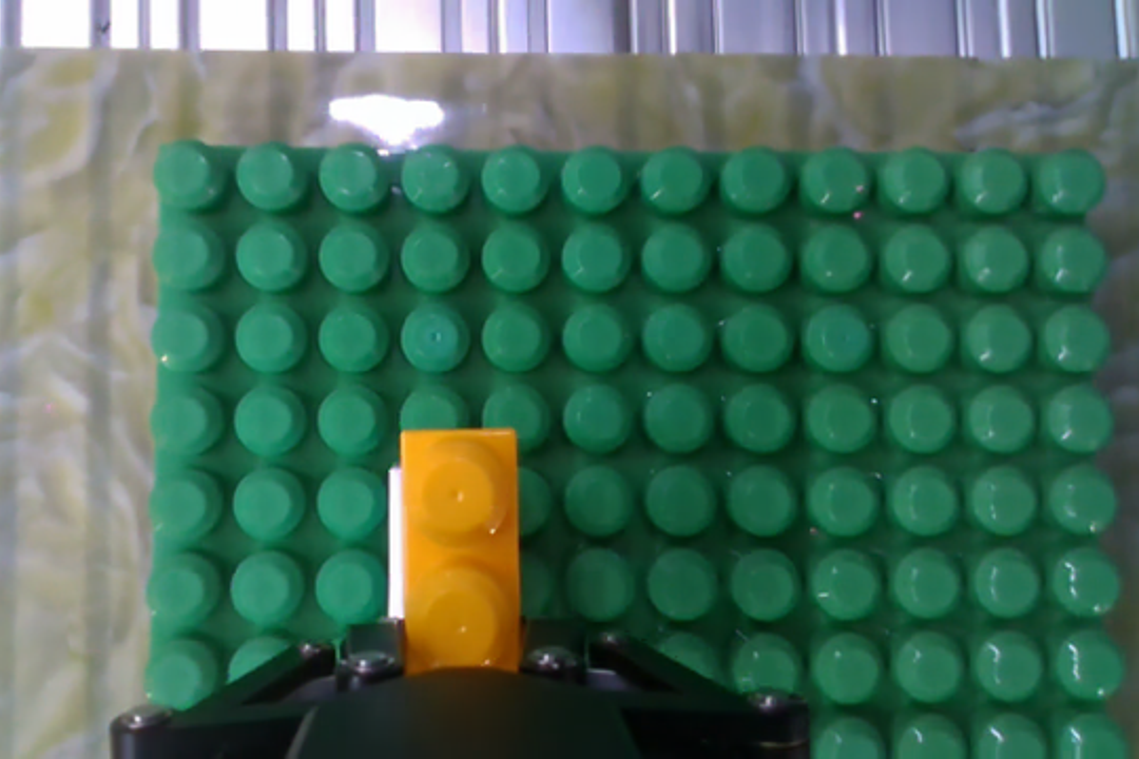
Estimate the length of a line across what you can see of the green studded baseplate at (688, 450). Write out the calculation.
Physical size: about 36.6 cm
Opposite edges: (156, 445), (1092, 455)
Apparent size = sqrt((1092 - 156)^2 + (455 - 445)^2) = 936 px
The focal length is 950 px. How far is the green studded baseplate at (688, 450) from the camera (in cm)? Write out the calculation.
Distance from the camera = focal length * physical size / apparent size = 950 * 36.6 / 936 = 37.1 cm
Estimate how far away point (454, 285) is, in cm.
37.0
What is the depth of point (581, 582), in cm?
36.4
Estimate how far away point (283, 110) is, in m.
0.433
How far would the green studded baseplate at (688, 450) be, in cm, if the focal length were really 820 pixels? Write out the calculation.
Distance from the camera = focal length * physical size / apparent size = 820 * 36.6 / 936 = 32.1 cm
